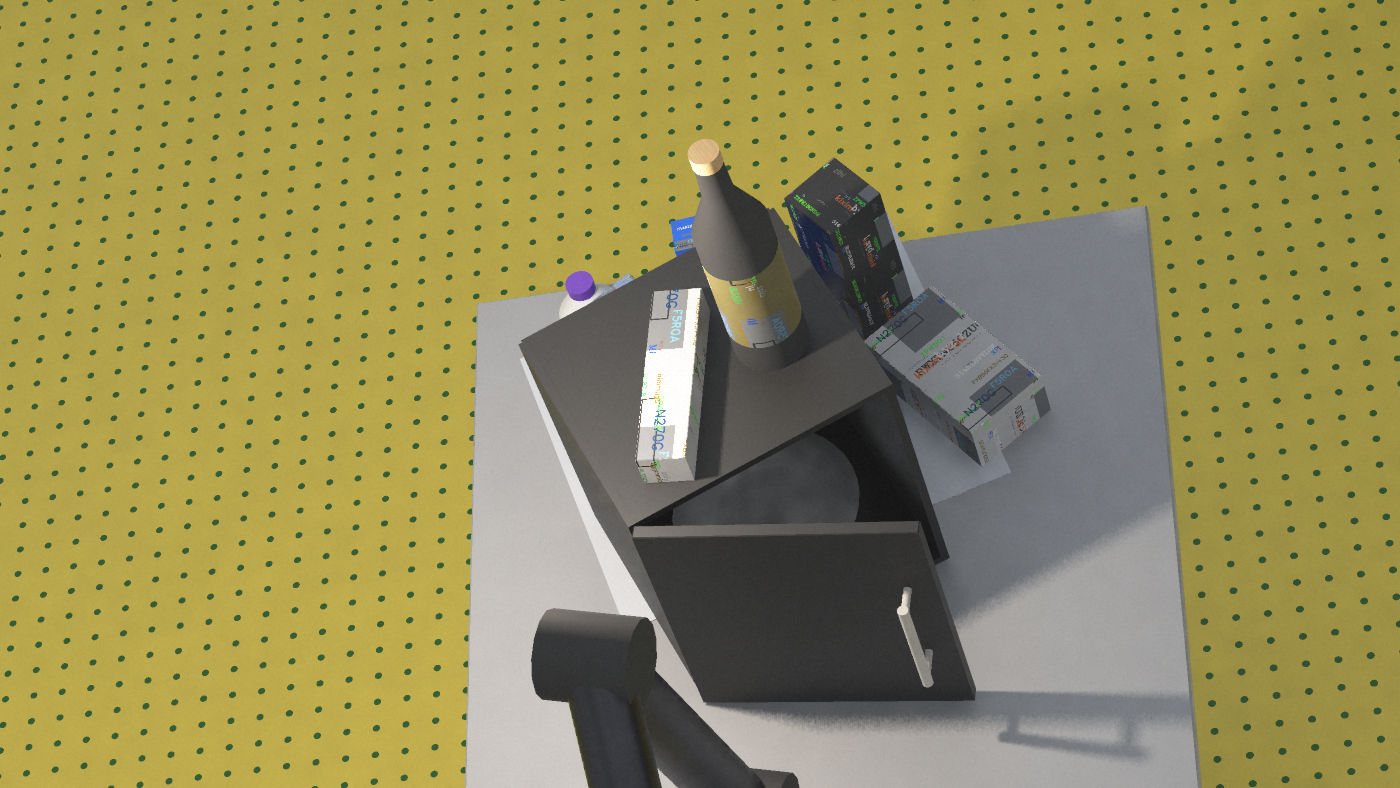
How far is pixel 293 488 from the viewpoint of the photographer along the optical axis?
5.37 metres

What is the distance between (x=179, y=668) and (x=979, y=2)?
136.8 centimetres

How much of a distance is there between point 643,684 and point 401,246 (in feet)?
6.61

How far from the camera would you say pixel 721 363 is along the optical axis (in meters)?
4.13

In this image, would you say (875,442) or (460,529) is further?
(460,529)

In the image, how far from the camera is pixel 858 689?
421.8cm

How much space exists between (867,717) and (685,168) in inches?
56.88

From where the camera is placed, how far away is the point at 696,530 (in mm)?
4020

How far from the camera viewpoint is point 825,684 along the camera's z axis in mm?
4218

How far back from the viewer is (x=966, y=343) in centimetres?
438.5

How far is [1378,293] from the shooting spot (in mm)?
5163

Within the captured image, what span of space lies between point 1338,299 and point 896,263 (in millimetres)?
930

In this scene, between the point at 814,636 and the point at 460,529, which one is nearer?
the point at 814,636

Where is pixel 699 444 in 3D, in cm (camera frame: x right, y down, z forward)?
(0.0, 4.9, 407.7)

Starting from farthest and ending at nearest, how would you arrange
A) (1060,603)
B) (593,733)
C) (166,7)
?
(166,7) → (1060,603) → (593,733)

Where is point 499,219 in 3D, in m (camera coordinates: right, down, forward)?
(-0.263, -0.229, 5.544)

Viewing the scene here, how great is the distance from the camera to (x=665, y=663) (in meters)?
4.32
